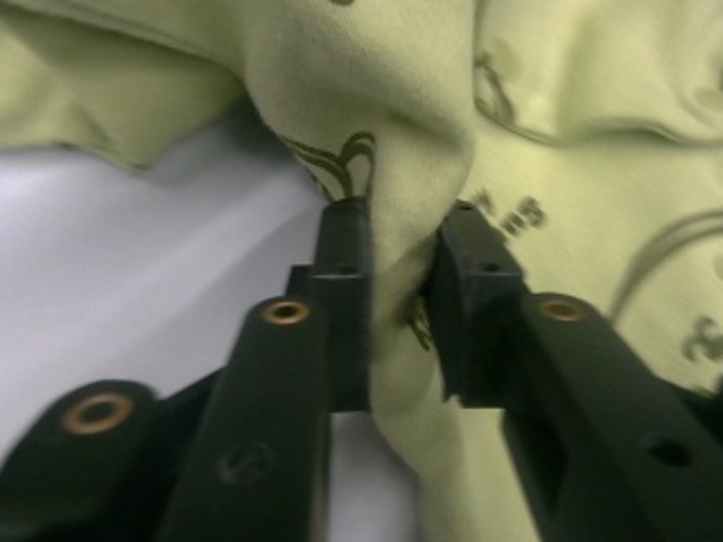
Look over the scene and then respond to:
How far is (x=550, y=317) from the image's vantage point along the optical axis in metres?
0.074

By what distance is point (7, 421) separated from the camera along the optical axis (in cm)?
9.4

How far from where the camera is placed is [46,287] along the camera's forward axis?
0.325 feet

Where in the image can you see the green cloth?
(401, 145)

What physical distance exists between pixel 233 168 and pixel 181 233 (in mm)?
18

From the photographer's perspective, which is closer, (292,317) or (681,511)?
(681,511)

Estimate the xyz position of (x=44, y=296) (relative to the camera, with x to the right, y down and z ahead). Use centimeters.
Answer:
(-6.3, 0.5, 9.9)

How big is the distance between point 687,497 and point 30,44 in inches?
5.46

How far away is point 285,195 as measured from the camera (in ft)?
0.355

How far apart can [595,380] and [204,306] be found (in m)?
0.075

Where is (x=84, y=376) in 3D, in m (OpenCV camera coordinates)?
(-0.054, 0.021, 0.097)

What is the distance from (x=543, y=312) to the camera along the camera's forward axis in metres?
0.076

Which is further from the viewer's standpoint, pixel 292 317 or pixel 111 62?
pixel 111 62

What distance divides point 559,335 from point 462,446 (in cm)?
3.7

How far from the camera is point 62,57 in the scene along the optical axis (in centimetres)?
10.6

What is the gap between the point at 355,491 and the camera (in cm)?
10.0

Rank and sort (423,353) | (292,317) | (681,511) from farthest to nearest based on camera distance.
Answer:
1. (423,353)
2. (292,317)
3. (681,511)

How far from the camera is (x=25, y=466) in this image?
0.173ft
